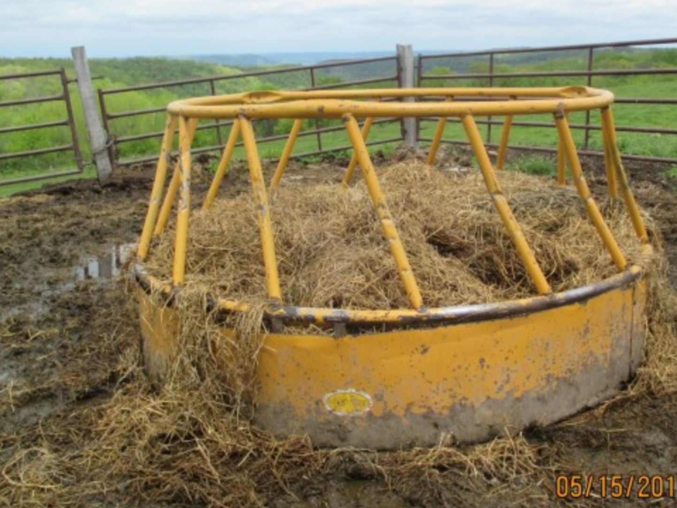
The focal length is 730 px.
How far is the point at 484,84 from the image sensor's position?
12568 millimetres

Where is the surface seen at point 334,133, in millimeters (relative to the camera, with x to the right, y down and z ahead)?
(-74, -2353, 14273)

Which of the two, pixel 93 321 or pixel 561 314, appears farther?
pixel 93 321

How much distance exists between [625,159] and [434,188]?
492 cm

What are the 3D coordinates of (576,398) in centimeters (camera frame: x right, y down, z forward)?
(104, 63, 315)

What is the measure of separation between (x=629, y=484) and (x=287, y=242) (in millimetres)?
1883

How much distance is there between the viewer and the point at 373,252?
3303 mm

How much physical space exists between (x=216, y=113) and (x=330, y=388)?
3.97 ft

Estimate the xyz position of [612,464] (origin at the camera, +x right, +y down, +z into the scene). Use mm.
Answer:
(1078, 830, 2840)

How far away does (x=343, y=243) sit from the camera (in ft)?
11.5

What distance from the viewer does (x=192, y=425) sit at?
3085 millimetres

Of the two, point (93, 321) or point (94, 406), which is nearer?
point (94, 406)

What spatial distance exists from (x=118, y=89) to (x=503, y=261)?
693 cm

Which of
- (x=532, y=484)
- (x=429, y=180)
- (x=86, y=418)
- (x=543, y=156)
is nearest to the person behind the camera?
(x=532, y=484)

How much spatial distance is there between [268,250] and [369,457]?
0.92m

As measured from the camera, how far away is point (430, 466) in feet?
9.40

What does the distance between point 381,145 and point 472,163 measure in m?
2.44

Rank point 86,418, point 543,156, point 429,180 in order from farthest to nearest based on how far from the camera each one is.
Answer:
1. point 543,156
2. point 429,180
3. point 86,418

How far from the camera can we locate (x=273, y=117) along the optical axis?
2.88 meters

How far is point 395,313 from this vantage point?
284 cm

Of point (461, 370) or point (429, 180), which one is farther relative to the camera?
point (429, 180)

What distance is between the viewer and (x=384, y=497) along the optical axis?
275 centimetres

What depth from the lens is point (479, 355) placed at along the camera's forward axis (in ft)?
9.49
